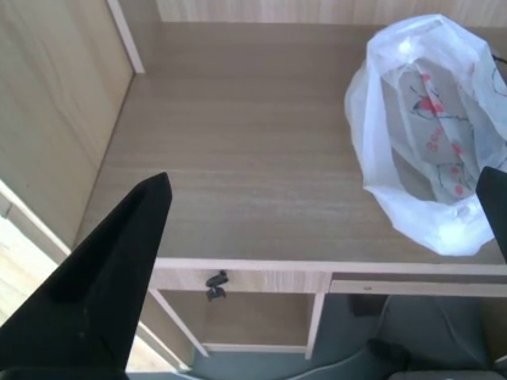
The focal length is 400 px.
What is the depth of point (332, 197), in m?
0.506
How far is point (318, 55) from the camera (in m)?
0.665
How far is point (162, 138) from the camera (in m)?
0.559
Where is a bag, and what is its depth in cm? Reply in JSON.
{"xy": [438, 122], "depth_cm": 57.3}
